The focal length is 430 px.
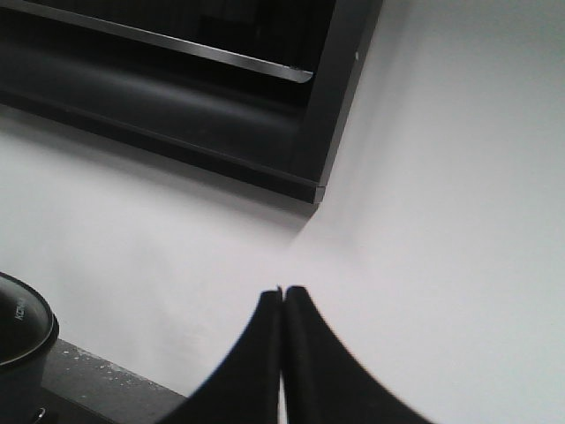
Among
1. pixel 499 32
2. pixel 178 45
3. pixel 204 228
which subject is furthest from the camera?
pixel 204 228

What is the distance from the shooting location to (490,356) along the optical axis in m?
0.49

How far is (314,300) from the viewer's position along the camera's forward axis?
0.53 m

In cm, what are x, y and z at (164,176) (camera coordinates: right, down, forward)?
(-16.2, -3.5, 57.8)

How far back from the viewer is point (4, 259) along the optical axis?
2.146 feet

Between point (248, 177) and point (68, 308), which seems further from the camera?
point (68, 308)

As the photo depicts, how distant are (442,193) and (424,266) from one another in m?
0.09

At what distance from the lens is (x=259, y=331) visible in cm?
8.8

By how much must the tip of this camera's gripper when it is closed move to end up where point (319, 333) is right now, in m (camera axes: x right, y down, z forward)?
(0.006, -0.006, -0.030)

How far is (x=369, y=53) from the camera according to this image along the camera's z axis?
0.50 m

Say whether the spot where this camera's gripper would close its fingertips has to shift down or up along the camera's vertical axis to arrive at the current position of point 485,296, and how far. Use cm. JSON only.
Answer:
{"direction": "down", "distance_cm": 7.2}

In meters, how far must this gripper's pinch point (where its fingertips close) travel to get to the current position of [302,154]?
0.36

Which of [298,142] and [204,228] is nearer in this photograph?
[298,142]

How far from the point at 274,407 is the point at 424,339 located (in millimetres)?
485

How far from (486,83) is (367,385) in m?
0.47

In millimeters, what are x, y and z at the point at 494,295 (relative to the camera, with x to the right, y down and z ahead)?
(231, 103, 483)

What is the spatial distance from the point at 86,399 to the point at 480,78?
0.58 meters

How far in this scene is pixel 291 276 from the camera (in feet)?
1.76

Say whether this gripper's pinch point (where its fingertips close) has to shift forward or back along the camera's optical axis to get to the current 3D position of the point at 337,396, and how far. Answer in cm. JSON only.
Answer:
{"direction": "back", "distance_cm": 5.1}

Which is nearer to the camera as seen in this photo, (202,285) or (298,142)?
(298,142)

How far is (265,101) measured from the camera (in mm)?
491

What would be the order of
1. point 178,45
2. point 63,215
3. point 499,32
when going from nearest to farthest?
point 499,32
point 178,45
point 63,215

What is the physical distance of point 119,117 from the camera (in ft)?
1.76

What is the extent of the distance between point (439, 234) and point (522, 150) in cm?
12.4

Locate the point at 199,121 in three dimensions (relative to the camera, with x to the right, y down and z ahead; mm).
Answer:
(-102, -95, 508)

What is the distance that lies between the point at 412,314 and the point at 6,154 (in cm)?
61.0

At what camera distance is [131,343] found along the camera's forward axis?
602mm
